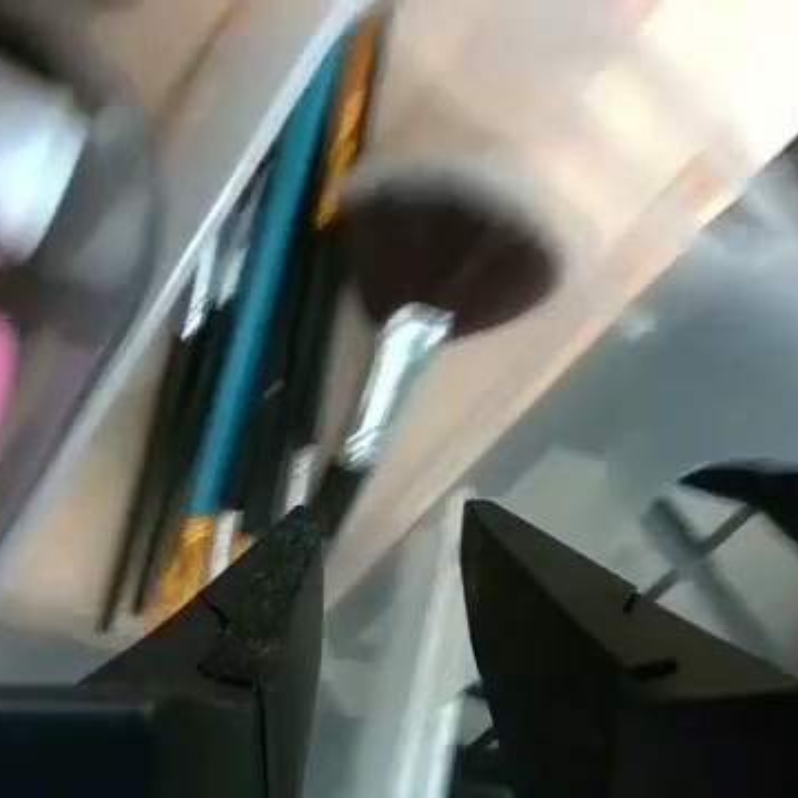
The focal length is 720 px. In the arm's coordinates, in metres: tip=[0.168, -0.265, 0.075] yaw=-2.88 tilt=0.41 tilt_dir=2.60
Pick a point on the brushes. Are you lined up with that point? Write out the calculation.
Brushes: pixel (256, 353)
Spot straight below the gripper: (279, 303)
Error right in the picture ~ -0.006 m
Error up in the picture ~ -0.012 m
Picture right, in the arm's axes = (cos(yaw), sin(yaw)) = (cos(-2.88), sin(-2.88)) = (-0.966, -0.259)
Picture up, in the arm's axes = (-sin(yaw), cos(yaw)) = (0.259, -0.966)
Move = error right * picture right + error up * picture up = -0.006 * (-0.966, -0.259) + (-0.012) * (0.259, -0.966) = (0.003, 0.013) m
New position = tip + move = (0.168, -0.265) + (0.003, 0.013) = (0.171, -0.252) m
Length of the move = sqrt(0.003**2 + 0.013**2) = 0.013 m
Lined up (within 0.02 m)? 0.013 < 0.02, so yes
